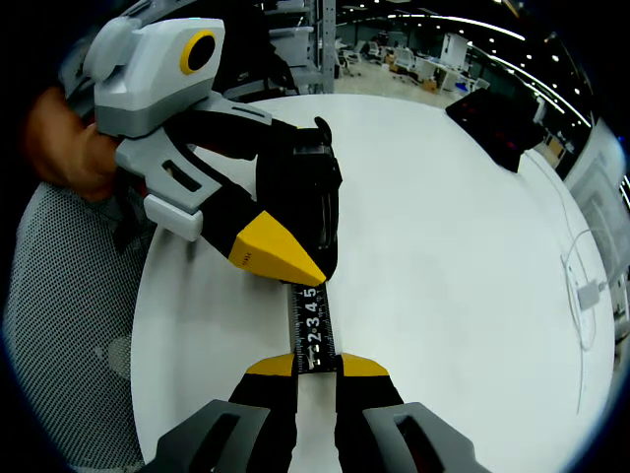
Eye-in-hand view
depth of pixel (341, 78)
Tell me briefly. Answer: Close to 2404 mm.
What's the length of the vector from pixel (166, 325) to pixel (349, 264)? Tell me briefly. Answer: Somewhere around 167 mm.
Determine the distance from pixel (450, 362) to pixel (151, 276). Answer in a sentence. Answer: That's roughly 281 mm.
